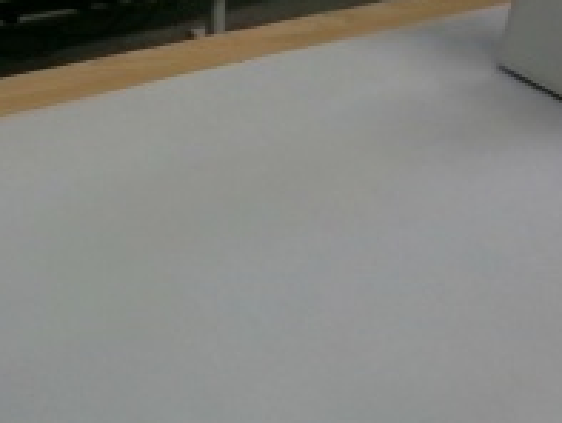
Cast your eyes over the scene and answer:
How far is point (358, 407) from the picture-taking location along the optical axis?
0.23 metres

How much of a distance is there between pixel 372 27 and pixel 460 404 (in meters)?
0.43

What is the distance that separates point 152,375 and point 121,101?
22.4cm

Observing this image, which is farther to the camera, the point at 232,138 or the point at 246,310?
the point at 232,138

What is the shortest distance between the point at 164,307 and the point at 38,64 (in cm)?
178.9

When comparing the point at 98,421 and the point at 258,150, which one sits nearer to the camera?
the point at 98,421

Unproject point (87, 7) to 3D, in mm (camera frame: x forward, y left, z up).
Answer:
(2145, 672, 703)

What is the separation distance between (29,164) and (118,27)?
1.90m

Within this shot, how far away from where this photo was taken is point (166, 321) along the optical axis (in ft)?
0.84

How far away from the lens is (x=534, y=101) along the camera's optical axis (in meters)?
0.45

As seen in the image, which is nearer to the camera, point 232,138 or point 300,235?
point 300,235

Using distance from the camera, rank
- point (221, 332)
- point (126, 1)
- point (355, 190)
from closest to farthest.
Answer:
point (221, 332) → point (355, 190) → point (126, 1)

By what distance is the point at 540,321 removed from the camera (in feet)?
0.91

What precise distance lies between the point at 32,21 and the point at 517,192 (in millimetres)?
2076

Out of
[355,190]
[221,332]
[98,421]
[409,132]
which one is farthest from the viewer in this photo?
[409,132]

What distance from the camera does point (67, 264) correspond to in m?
0.28

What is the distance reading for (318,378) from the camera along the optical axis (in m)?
0.24

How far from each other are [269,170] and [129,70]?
0.638 ft

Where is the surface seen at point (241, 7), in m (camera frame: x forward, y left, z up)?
(2.344, 0.153, 0.749)

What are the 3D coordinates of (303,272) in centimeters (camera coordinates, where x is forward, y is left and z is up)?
(28.7, -1.0, -2.9)

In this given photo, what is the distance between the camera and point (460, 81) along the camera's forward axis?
463 millimetres

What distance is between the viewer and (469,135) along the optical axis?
401mm

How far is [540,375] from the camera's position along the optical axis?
0.25 metres
